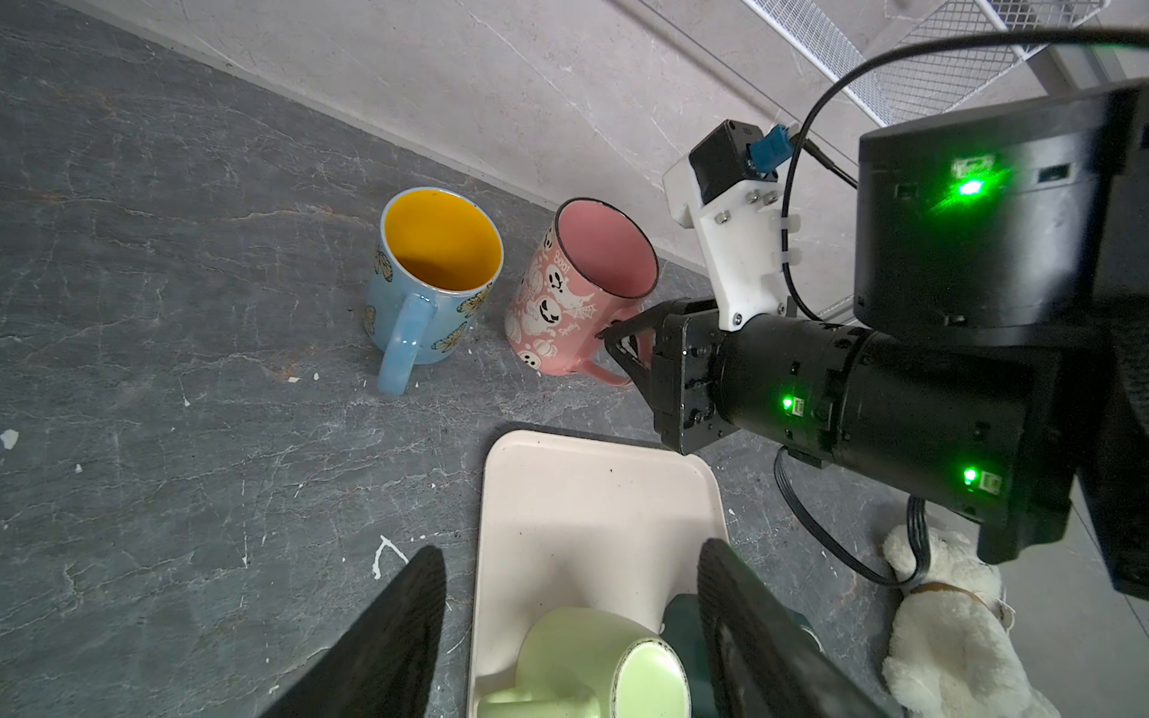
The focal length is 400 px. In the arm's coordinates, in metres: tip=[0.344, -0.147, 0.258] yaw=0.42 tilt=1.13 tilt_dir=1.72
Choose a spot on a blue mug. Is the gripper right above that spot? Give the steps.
Blue mug: at (428, 292)
Where the gripper would land: (395, 610)
Error right in the image ~ -0.035 m (measured parallel to the ground, though from here the point appears right of the landing spot)
Error up in the image ~ 0.159 m
Image right, in the arm's axes = (cos(yaw), sin(yaw)) = (cos(0.42), sin(0.42)) = (0.913, 0.408)
Image up, in the arm's axes = (-sin(yaw), cos(yaw)) = (-0.408, 0.913)
Move = error right * image right + error up * image up = -0.035 * (0.913, 0.408) + 0.159 * (-0.408, 0.913) = (-0.097, 0.131) m
Target = tip + move = (0.344, -0.147) + (-0.097, 0.131) = (0.247, -0.016) m
Length of the move = sqrt((-0.097)**2 + 0.131**2) = 0.163 m
Lined up (within 0.02 m)? 0.163 >= 0.02, so no
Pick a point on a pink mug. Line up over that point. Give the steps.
Pink mug: at (581, 279)
Where the gripper would land: (395, 610)
Error right in the image ~ 0.050 m
Error up in the image ~ 0.167 m
Image right, in the arm's axes = (cos(yaw), sin(yaw)) = (cos(0.42), sin(0.42)) = (0.913, 0.408)
Image up, in the arm's axes = (-sin(yaw), cos(yaw)) = (-0.408, 0.913)
Move = error right * image right + error up * image up = 0.050 * (0.913, 0.408) + 0.167 * (-0.408, 0.913) = (-0.022, 0.173) m
Target = tip + move = (0.344, -0.147) + (-0.022, 0.173) = (0.322, 0.026) m
Length of the move = sqrt((-0.022)**2 + 0.173**2) = 0.174 m
Lined up before moving (within 0.02 m)? 0.174 >= 0.02, so no
